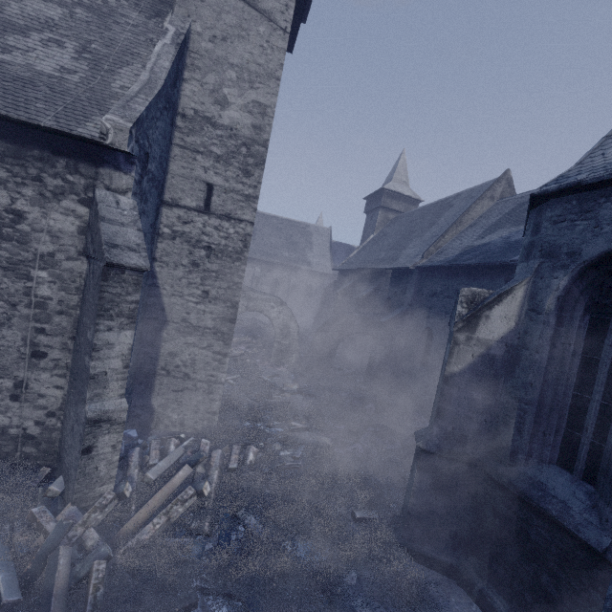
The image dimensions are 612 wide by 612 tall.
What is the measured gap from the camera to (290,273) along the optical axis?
36.8 m

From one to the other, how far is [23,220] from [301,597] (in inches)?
321

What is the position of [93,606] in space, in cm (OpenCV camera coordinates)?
(-272, 385, 392)

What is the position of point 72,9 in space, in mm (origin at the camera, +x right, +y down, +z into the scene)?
(-5483, -6963, 7176)

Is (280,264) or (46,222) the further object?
(280,264)

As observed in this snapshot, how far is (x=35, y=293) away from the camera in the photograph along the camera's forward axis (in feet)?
19.5

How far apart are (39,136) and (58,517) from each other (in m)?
6.76

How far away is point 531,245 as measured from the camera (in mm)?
5875

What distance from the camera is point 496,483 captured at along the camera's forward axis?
18.0 ft

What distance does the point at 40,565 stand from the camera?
434cm

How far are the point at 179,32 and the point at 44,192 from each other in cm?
536

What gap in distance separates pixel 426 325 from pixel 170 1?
15.3 meters

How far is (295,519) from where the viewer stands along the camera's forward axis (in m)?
6.29

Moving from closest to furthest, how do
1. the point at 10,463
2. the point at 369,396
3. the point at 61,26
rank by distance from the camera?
the point at 10,463
the point at 61,26
the point at 369,396

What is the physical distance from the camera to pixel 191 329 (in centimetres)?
897

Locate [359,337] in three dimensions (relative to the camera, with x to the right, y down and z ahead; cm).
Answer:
(363, 213, 2095)

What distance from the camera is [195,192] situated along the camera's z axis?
8.57 m

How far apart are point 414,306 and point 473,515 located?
1197 cm

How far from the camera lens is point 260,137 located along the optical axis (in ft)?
28.8

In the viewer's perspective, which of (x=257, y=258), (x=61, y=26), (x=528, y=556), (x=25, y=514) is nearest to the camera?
(x=528, y=556)

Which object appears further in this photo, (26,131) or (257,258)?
(257,258)

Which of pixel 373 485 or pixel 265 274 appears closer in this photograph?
pixel 373 485

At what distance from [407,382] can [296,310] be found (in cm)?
2241
